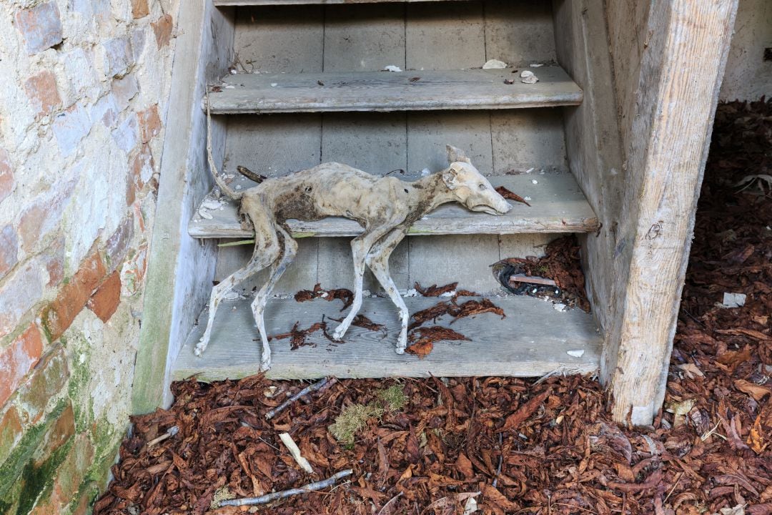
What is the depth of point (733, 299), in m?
2.36
